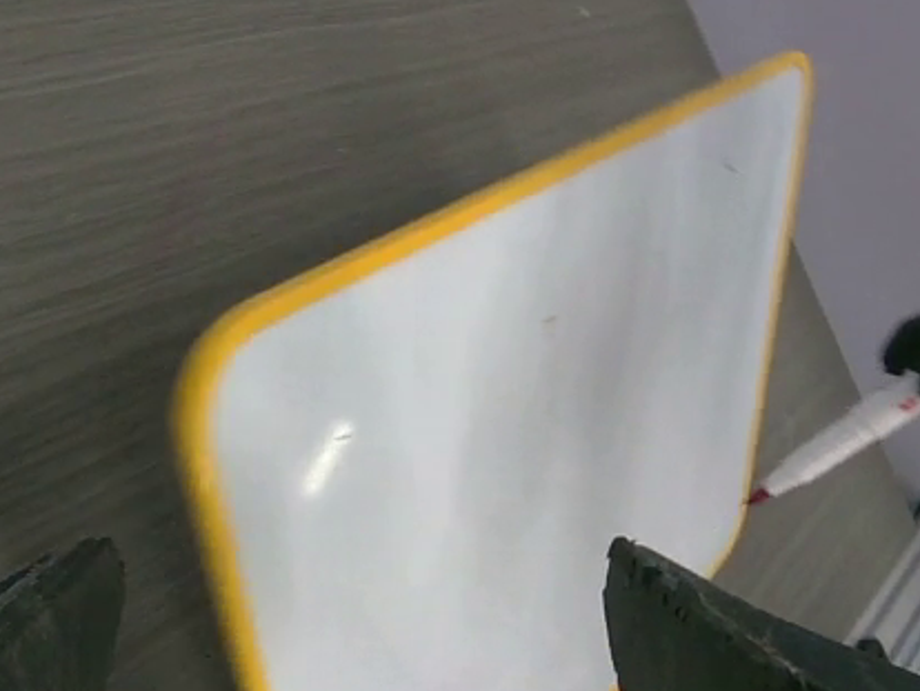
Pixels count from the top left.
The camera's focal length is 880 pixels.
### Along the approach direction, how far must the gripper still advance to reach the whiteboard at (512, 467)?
10 centimeters

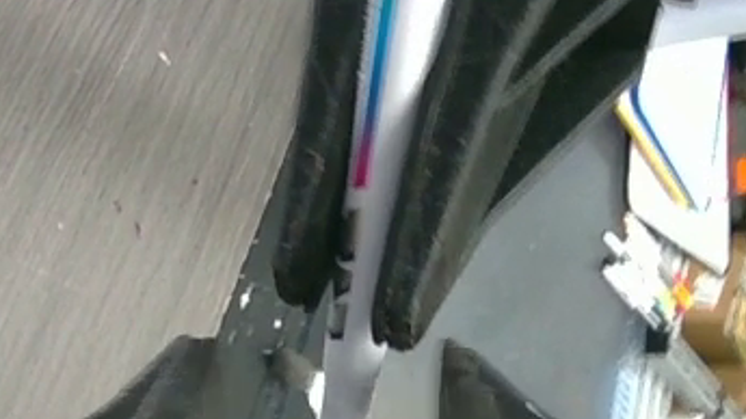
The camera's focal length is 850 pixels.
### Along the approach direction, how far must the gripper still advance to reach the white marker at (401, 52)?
1 centimeter

